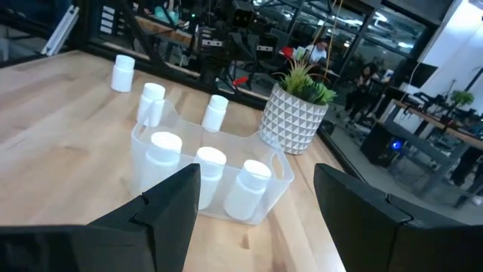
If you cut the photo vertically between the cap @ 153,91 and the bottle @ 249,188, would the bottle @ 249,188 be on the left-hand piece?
no

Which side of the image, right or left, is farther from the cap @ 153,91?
right

